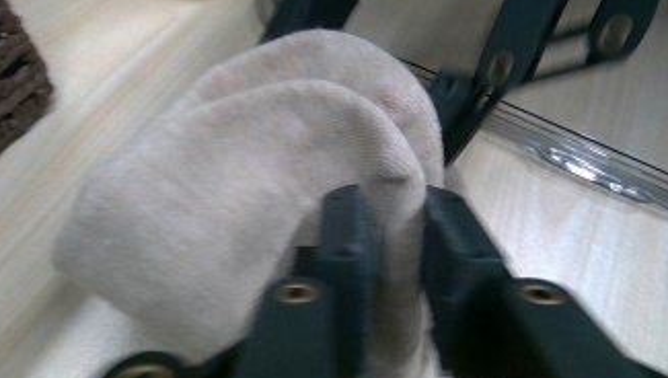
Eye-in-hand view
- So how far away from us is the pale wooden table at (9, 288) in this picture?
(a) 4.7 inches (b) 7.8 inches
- (a)
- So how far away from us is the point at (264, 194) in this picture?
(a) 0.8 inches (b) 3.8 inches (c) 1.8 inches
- (b)
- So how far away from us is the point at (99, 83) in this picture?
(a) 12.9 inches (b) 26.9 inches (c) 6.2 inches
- (c)
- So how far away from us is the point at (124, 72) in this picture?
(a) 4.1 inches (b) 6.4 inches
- (b)
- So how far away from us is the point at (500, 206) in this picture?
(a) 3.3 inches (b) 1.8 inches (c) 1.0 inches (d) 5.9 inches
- (d)
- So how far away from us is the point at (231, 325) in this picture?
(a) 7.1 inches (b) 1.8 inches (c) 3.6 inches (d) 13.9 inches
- (c)
